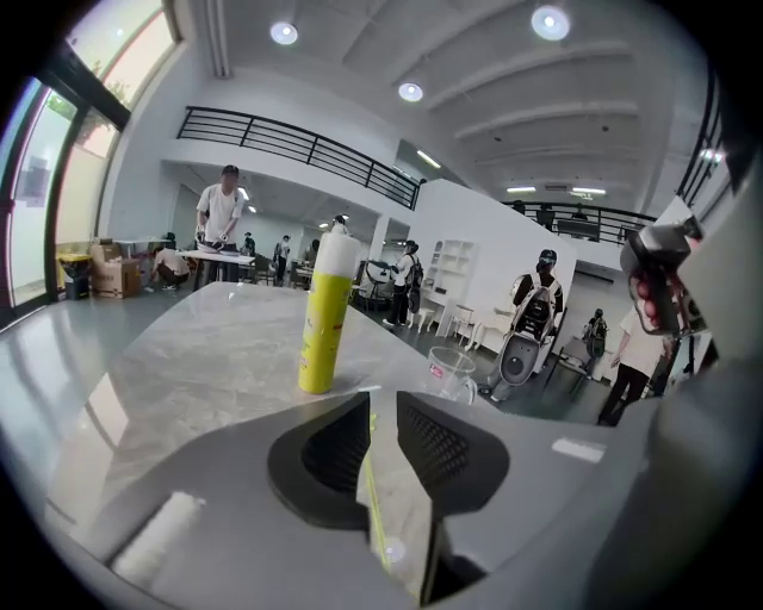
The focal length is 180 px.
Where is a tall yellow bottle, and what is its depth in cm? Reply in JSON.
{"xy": [324, 313], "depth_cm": 22.7}
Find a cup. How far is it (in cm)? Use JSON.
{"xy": [453, 372], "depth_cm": 25.1}
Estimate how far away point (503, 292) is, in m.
2.703
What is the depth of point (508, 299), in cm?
262.8
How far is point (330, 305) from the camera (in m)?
0.227
